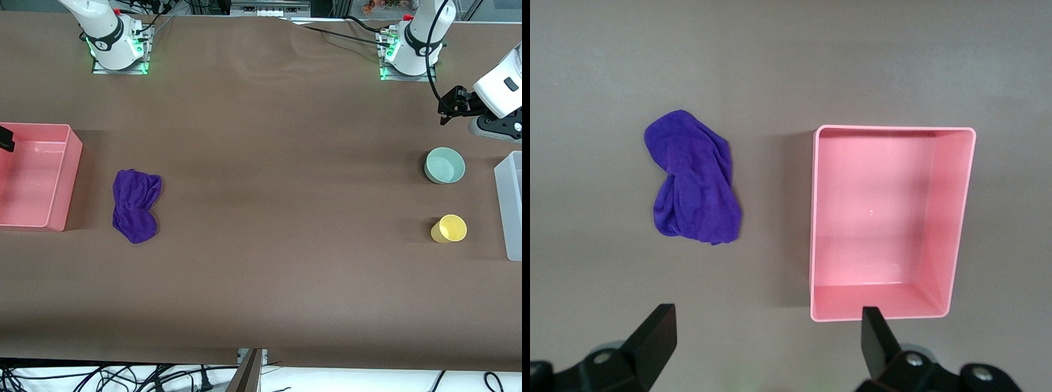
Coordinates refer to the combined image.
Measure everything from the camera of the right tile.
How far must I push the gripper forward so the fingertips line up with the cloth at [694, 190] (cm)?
37.6 cm

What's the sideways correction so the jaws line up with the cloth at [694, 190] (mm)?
152 mm to the left

